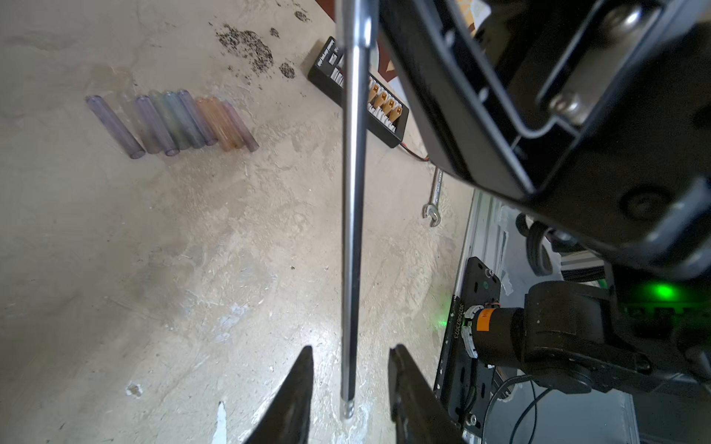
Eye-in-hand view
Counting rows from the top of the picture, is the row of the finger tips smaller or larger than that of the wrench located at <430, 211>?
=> larger
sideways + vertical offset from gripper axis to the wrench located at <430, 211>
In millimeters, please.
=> right by 110 millimeters / down by 64 millimeters
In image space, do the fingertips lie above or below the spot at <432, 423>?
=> above
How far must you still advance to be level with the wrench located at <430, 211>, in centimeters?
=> 26.1 centimeters
